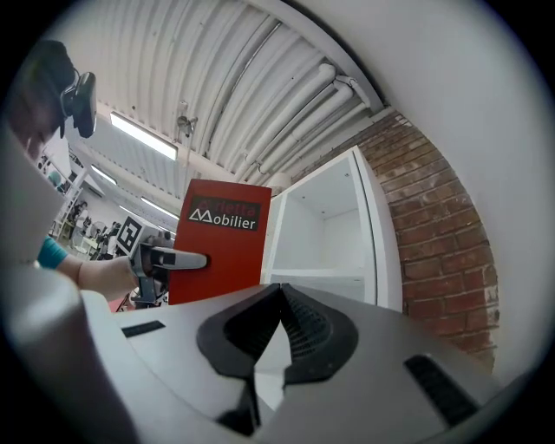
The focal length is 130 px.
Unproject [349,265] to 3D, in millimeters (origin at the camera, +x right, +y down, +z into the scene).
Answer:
(251, 161, 433)

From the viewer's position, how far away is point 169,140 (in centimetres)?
135.7

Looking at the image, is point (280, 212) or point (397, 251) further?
point (280, 212)

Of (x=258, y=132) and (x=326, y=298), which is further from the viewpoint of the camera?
(x=258, y=132)

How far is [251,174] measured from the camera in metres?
1.725

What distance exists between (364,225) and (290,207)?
11.93 inches

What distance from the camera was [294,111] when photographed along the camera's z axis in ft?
2.276

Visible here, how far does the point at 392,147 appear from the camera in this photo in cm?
49.6

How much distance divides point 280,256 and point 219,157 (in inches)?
71.95

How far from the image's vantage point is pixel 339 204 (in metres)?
0.492

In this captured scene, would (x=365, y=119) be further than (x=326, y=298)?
Yes

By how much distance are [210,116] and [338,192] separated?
157.4cm

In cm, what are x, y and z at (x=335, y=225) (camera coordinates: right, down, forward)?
(24.4, 1.5, 55.6)

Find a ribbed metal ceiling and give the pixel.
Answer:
(218, 78)

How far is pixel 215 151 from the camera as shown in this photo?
1547 mm

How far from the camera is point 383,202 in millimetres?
309

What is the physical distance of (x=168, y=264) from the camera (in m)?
0.175

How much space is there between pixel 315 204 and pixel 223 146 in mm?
1546
